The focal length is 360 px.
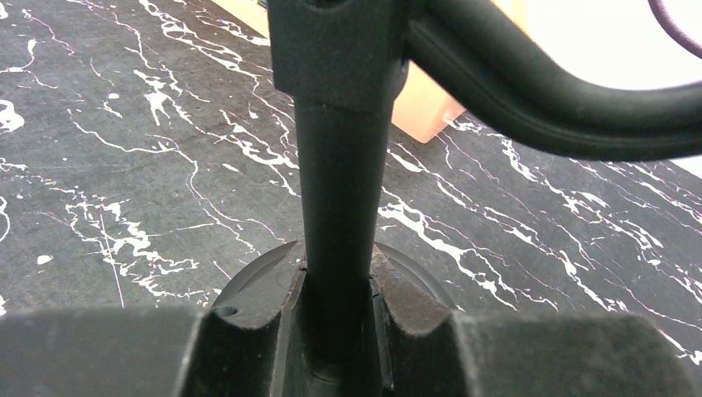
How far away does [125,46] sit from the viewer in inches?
10.80

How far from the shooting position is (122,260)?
164 mm

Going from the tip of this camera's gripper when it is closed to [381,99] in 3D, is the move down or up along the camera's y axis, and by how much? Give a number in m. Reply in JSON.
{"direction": "up", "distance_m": 0.033}

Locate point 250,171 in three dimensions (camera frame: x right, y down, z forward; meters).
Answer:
(-0.059, -0.019, 0.226)

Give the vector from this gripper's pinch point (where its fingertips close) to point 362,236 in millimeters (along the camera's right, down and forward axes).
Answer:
(6, -10, -68)

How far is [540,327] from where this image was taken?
33mm

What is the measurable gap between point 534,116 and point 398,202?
0.203 metres

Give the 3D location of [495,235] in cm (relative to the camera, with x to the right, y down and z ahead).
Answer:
(10.9, 2.4, 25.7)

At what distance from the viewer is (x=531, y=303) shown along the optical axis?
22.4 cm

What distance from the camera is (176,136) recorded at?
0.227 meters

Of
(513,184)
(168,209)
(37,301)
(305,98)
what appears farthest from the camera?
(513,184)

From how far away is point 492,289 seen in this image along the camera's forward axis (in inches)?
8.69

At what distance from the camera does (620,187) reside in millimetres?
367

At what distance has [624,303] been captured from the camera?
0.815 feet

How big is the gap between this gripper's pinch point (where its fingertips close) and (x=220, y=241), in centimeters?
7.3

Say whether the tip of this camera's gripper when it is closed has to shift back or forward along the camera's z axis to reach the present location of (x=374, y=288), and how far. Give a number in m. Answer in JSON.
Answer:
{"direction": "back", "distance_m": 0.052}

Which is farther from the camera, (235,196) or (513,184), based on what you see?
(513,184)

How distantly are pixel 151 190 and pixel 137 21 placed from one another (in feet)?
0.651

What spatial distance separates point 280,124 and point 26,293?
0.176 metres

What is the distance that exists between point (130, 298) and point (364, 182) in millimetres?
139

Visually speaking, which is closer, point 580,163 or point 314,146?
point 314,146

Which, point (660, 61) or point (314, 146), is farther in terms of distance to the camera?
point (660, 61)

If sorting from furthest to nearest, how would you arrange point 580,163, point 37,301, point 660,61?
point 660,61 > point 580,163 > point 37,301

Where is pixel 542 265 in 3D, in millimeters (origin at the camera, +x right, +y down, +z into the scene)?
(139, 45, 250)

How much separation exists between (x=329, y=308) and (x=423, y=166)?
20.7cm

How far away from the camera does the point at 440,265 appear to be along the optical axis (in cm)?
22.1

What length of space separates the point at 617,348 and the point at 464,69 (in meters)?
0.035
